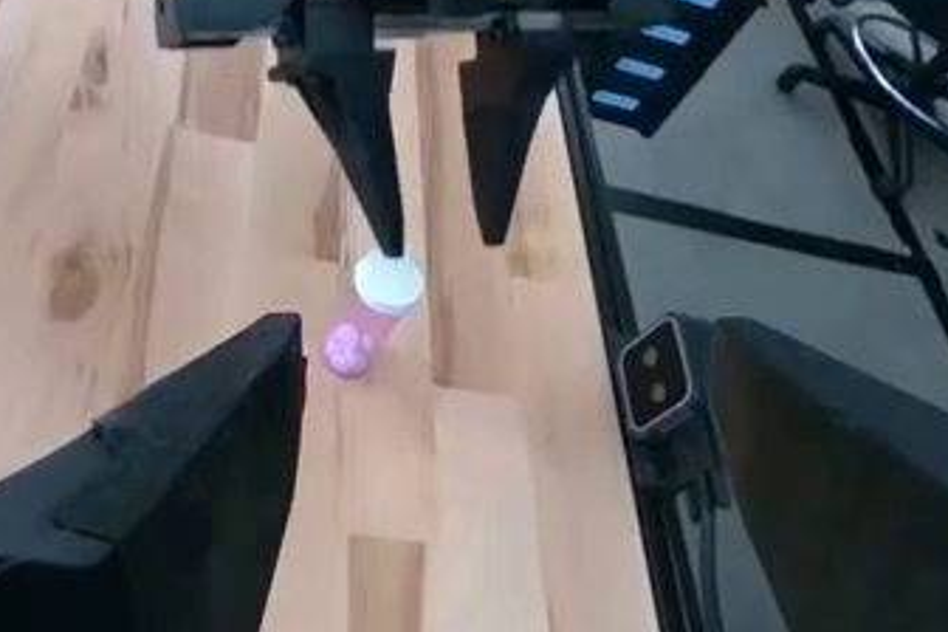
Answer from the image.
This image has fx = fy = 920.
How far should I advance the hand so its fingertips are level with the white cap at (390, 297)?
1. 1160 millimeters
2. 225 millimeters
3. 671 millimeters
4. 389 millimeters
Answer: 2.
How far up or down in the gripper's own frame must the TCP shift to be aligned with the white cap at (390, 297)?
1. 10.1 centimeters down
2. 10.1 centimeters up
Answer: 1.
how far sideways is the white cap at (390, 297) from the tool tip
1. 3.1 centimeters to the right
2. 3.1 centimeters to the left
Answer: 2.
